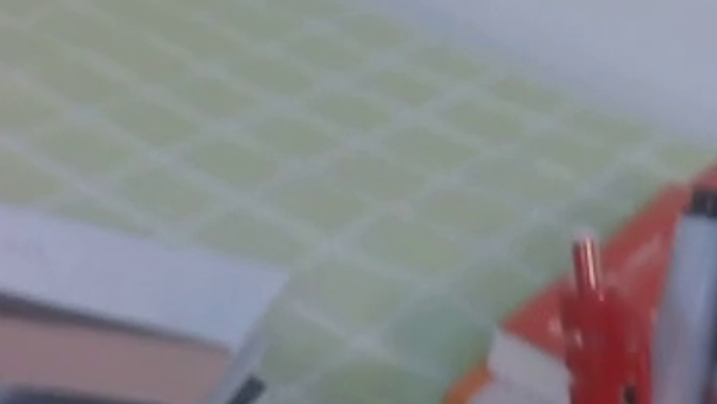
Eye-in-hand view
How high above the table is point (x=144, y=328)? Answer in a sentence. Relative to the table, the height of point (x=144, y=328) is 3.0 cm.
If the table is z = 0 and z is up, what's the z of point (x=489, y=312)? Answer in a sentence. Measured up from the table, point (x=489, y=312) is at 0.0 cm.
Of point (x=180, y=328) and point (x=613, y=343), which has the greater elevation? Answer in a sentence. Of point (x=180, y=328) and point (x=613, y=343), point (x=613, y=343) is higher.
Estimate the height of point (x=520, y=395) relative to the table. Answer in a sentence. Measured up from the table, point (x=520, y=395) is at 1.8 cm.
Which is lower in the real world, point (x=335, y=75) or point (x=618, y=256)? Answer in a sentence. Of point (x=335, y=75) and point (x=618, y=256), point (x=335, y=75) is lower.
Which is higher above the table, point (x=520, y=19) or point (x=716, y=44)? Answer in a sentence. Of point (x=520, y=19) and point (x=716, y=44), point (x=716, y=44) is higher.
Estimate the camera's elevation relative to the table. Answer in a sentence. The lens's height over the table is 25.9 cm.
